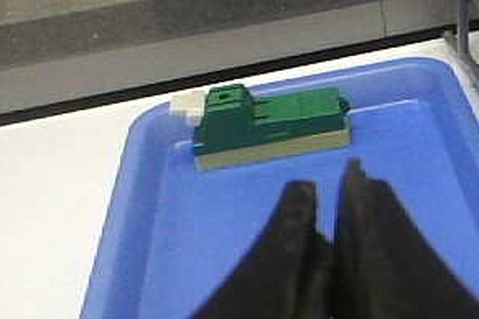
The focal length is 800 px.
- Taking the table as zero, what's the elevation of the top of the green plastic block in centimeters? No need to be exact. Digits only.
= 5
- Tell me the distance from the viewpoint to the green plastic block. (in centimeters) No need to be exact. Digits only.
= 60
